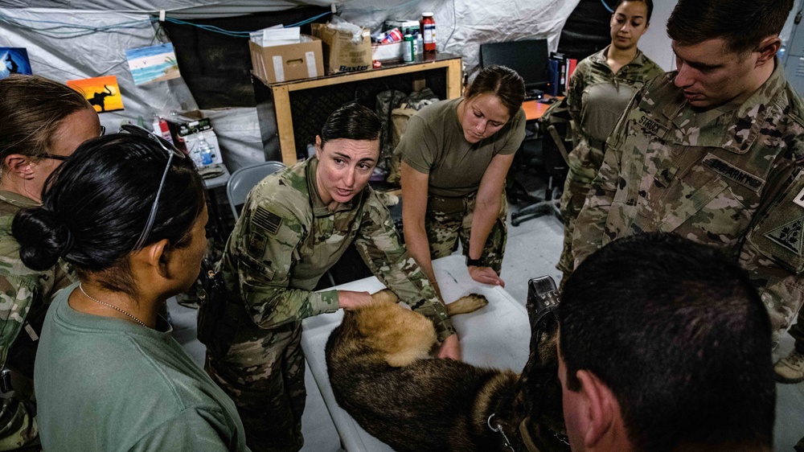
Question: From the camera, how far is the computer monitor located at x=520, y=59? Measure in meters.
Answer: 3.098 m

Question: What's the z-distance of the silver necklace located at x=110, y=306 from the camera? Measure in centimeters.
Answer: 71.5 cm

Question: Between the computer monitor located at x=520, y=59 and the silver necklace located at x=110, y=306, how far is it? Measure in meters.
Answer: 2.820 m

